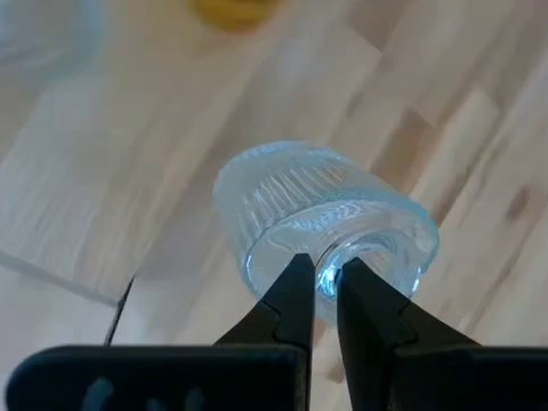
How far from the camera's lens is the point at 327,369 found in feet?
1.036

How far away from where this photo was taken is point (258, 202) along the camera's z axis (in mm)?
131

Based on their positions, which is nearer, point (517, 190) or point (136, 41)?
point (136, 41)

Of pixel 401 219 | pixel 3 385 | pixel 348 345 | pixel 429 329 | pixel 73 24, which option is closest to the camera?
pixel 429 329

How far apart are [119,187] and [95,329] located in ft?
0.390

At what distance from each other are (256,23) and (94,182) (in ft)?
0.414

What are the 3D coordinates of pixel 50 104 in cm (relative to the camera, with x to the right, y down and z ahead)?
(-11.4, -5.2, 19.5)

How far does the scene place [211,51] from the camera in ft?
0.683

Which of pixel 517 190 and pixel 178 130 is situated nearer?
pixel 178 130

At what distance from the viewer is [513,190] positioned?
32.7 cm

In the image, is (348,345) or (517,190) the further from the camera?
(517,190)

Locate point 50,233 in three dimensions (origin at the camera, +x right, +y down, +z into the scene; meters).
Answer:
(-0.121, 0.015, 0.206)

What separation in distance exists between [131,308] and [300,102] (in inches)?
7.56

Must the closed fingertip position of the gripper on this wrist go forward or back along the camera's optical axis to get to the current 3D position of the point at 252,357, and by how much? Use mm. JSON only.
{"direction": "back", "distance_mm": 74}

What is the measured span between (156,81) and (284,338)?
182mm

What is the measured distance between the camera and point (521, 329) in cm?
36.1

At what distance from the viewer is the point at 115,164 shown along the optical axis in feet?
0.680

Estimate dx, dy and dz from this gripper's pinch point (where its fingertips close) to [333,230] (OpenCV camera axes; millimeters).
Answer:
(3, -12, 5)

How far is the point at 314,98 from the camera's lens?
0.888 ft

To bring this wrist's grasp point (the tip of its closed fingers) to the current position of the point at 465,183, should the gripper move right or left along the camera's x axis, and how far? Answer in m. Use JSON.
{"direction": "right", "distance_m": 0.151}

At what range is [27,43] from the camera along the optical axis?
188mm

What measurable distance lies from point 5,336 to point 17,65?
17.7cm

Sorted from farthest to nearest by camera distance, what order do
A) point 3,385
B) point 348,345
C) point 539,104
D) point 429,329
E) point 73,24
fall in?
1. point 539,104
2. point 3,385
3. point 73,24
4. point 348,345
5. point 429,329

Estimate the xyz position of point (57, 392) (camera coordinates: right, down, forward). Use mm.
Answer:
(-21, 18, 36)

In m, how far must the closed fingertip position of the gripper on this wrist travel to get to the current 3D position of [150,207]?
0.139

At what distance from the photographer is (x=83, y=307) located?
261 millimetres

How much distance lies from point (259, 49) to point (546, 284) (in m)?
0.362
